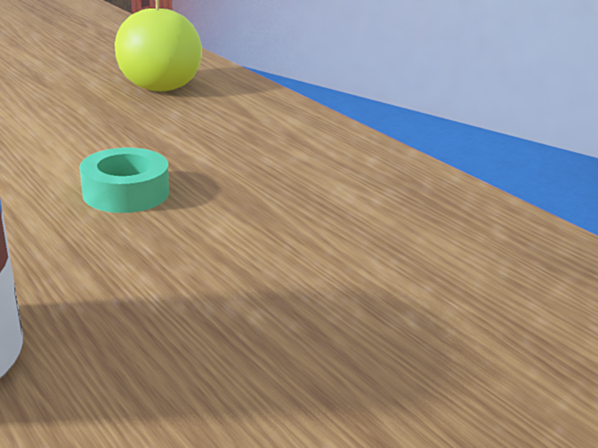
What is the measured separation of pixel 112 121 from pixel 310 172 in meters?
0.164

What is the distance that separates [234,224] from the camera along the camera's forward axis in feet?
1.353

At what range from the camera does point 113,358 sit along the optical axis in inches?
12.04

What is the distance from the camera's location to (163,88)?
1.920 feet

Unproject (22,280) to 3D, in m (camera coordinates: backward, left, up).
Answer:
(-0.352, 0.136, -0.028)

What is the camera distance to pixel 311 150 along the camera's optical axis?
512 millimetres

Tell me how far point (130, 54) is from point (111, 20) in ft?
0.850

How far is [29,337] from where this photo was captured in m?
0.315

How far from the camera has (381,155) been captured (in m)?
0.512

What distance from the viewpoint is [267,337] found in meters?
0.324

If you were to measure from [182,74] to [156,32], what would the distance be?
3.9cm

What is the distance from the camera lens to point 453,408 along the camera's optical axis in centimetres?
29.1

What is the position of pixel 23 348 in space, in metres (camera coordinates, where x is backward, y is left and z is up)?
(-0.309, 0.119, -0.053)

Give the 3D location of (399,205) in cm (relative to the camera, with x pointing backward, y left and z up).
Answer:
(-44.5, -6.3, 1.1)

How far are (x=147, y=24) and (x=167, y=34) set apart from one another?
0.018 m

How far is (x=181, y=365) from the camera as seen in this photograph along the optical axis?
304 mm
